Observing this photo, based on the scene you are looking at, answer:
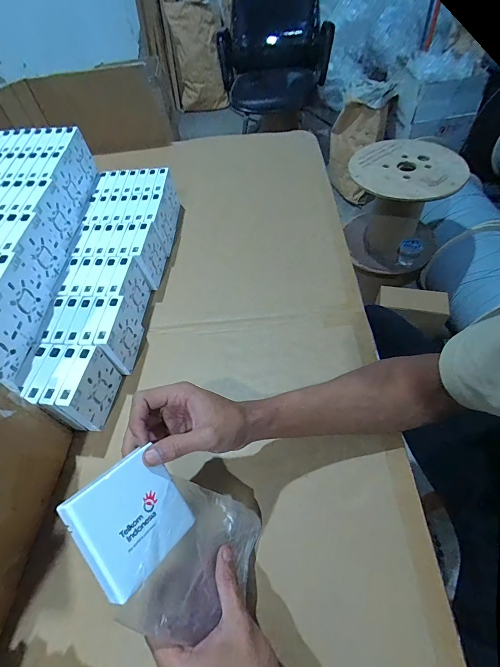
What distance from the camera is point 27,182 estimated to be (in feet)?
1.747

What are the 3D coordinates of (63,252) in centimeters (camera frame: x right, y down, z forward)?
(-30.2, -13.1, 54.7)

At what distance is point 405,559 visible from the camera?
35.9 centimetres

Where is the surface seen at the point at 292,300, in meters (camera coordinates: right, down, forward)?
(0.072, -0.056, 0.571)

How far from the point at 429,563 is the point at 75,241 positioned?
0.671 meters

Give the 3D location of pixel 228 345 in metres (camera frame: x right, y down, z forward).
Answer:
(-0.033, 0.019, 0.529)

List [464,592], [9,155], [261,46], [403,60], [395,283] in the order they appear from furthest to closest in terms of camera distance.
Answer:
[261,46] → [403,60] → [395,283] → [9,155] → [464,592]

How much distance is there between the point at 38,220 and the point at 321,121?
2361mm

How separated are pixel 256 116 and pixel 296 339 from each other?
69.91 inches

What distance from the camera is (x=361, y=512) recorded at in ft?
1.267

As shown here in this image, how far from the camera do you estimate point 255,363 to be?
20.05 inches

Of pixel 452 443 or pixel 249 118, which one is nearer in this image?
pixel 452 443

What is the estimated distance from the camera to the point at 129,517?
0.903 feet

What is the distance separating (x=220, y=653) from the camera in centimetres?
26.9

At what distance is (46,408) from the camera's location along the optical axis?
41.0 cm

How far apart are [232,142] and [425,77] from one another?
4.019 ft

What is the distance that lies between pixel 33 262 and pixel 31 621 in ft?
1.408

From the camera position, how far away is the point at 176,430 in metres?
0.361

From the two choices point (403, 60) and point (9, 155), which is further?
point (403, 60)

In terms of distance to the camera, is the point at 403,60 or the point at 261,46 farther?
the point at 261,46

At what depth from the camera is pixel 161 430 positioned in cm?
35.6

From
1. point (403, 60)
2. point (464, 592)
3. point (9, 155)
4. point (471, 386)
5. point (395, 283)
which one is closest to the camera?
point (471, 386)

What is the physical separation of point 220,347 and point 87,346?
0.189m
